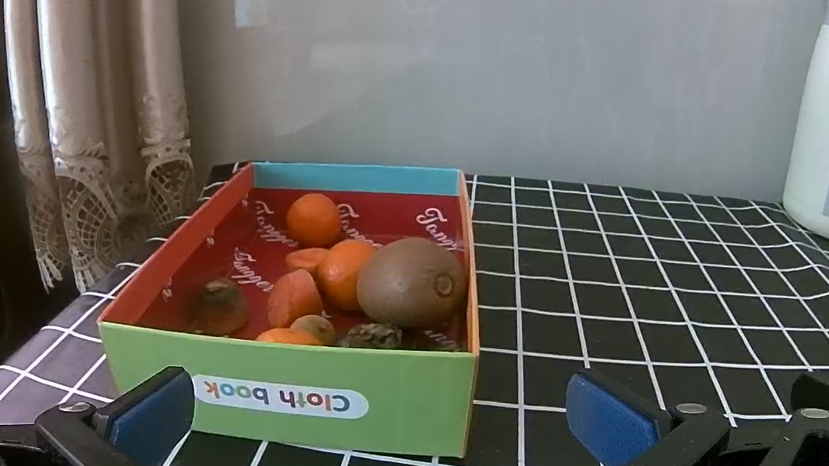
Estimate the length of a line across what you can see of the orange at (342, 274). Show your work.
Real span ≈ 4.0 cm
Opposite edges: (335, 307), (351, 240)
Span in the image = √((351 − 335)² + (307 − 240)²) = 69 px
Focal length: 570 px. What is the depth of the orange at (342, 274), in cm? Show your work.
Depth = focal length × real span ÷ span in the image = 570 × 4.0 ÷ 69 = 33.0 cm
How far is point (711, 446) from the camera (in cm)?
7.7
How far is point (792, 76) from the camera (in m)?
0.502
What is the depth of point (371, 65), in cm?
61.1
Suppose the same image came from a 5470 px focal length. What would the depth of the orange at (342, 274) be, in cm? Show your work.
Depth = focal length × real span ÷ span in the image = 5470 × 4.0 ÷ 69 = 317.1 cm
